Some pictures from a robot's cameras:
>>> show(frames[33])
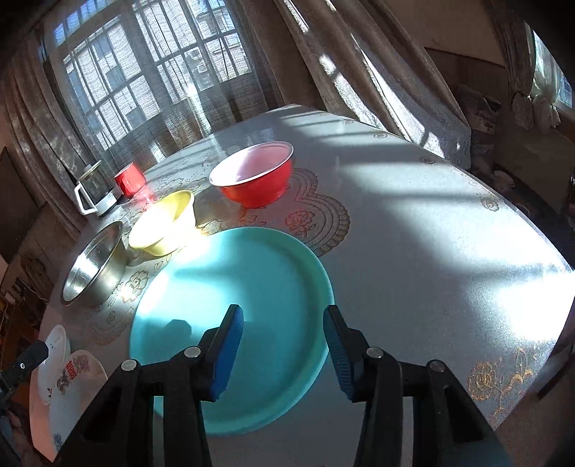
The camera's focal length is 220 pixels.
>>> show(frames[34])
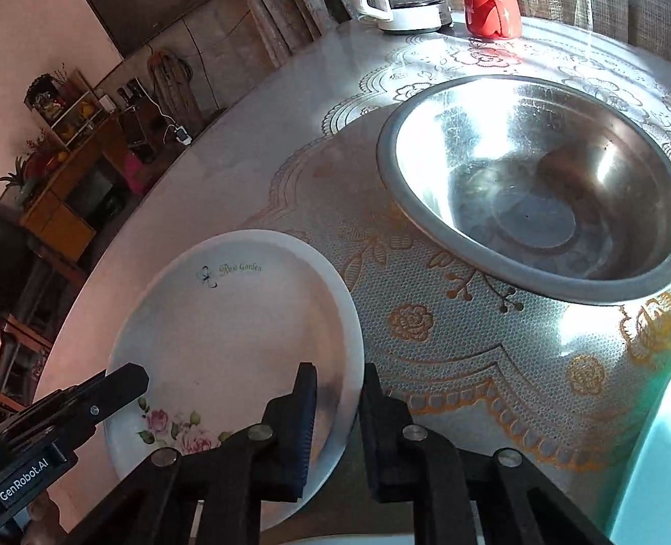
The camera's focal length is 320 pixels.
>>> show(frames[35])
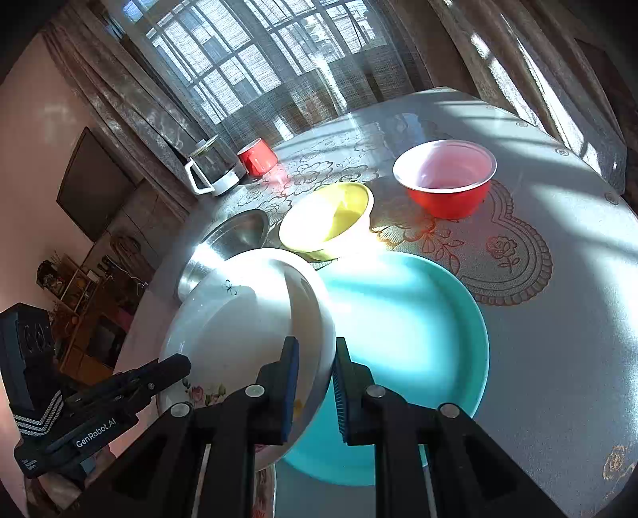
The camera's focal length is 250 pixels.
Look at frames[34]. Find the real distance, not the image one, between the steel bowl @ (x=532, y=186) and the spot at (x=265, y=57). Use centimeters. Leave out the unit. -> 134.4
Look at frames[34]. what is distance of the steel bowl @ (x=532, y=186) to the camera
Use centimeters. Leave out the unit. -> 17.1
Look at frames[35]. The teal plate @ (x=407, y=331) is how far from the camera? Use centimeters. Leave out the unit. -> 18.3
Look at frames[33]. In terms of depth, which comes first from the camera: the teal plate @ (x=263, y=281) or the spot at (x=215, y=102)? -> teal plate @ (x=263, y=281)
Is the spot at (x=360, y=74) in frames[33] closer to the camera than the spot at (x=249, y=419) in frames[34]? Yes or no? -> No.
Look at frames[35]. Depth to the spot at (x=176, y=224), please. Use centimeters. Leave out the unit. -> 142.6
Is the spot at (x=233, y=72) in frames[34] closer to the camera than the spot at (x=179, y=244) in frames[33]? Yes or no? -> No.
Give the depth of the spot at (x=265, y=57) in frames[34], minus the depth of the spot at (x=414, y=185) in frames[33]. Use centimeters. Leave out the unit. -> 87.1
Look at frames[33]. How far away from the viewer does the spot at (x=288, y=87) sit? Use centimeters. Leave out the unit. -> 77.3
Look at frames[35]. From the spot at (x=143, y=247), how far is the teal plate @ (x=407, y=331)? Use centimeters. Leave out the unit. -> 201.1
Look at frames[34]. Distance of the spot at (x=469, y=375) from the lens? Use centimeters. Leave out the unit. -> 12.7
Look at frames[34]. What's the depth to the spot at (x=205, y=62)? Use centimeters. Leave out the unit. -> 122.6
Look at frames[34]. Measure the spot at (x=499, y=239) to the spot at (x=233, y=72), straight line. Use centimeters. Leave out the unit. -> 154.6
